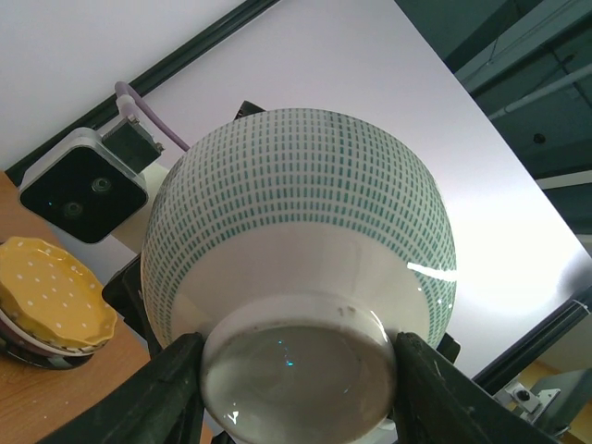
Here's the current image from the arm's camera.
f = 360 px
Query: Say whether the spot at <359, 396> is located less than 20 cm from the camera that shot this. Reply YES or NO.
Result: YES
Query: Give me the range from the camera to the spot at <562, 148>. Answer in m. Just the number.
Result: 2.922
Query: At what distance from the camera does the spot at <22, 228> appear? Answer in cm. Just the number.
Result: 66.0
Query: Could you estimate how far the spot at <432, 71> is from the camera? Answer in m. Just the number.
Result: 0.865
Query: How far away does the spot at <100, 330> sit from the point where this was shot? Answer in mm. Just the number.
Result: 543
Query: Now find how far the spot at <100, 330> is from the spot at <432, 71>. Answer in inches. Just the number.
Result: 34.7
